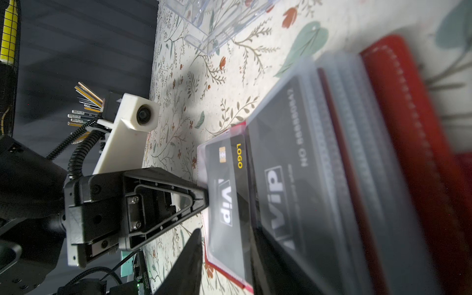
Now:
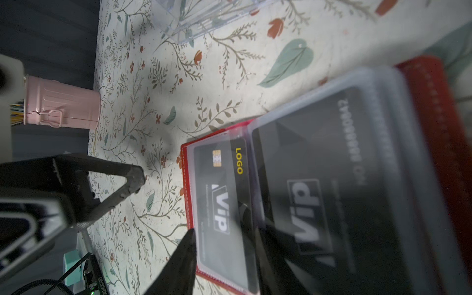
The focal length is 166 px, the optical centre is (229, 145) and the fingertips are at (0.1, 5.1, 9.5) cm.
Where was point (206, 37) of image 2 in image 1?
[229, 43]
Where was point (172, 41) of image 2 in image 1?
[203, 54]
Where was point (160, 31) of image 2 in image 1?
[194, 48]
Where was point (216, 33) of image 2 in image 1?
[237, 37]
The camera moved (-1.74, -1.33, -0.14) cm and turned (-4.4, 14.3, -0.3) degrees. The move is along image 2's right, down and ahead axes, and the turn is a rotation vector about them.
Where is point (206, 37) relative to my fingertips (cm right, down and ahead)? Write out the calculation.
In image 1: (229, 43)
Lens distortion: small
Corrected for the turn = (229, 43) rotated by (4.4, -14.3, 0.3) degrees = (186, 21)
Disparity in x = 186 − 206 = -20 px
Pixels from centre = 186 − 229 = -43 px
Depth = (focal length × move right − pixels from centre × move ahead) ÷ disparity = (166 × (-1.74) − (-43) × (-0.14)) ÷ (-20) = (-288.84 − 6.02) ÷ (-20) = -294.86 ÷ (-20) = 14.7 cm
Right of the camera ≈ -2.0 cm
Down from the camera ≈ -8.9 cm
Offset = (right, down, depth) − fingertips = (-2.0, -8.9, 14.7) − (0.1, 5.1, 9.5) = (-2.1, -14.0, 5.2) cm
Between the fingers? no
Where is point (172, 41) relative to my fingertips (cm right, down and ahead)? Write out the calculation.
In image 1: (203, 54)
Lens distortion: small
Corrected for the turn = (203, 54) rotated by (4.4, -14.3, 0.3) degrees = (156, 28)
Disparity in x = 156 − 172 = -16 px
Pixels from centre = 156 − 229 = -73 px
Depth = (focal length × move right − pixels from centre × move ahead) ÷ disparity = (166 × (-1.74) − (-73) × (-0.14)) ÷ (-16) = (-288.84 − 10.22) ÷ (-16) = -299.06 ÷ (-16) = 18.7 cm
Right of the camera ≈ -6.4 cm
Down from the camera ≈ -10.9 cm
Offset = (right, down, depth) − fingertips = (-6.4, -10.9, 18.7) − (0.1, 5.1, 9.5) = (-6.5, -16.0, 9.2) cm
Between the fingers? no
